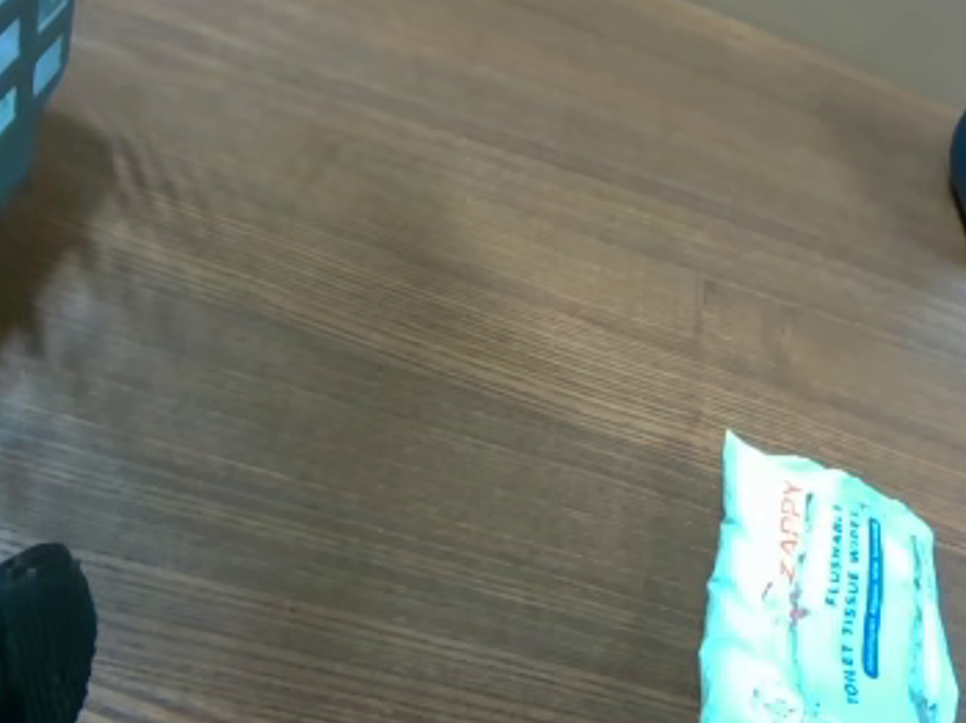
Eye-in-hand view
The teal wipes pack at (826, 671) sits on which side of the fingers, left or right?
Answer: For the teal wipes pack at (826, 671), it's right.
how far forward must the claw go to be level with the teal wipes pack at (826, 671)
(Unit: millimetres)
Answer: Around 97 mm to go.
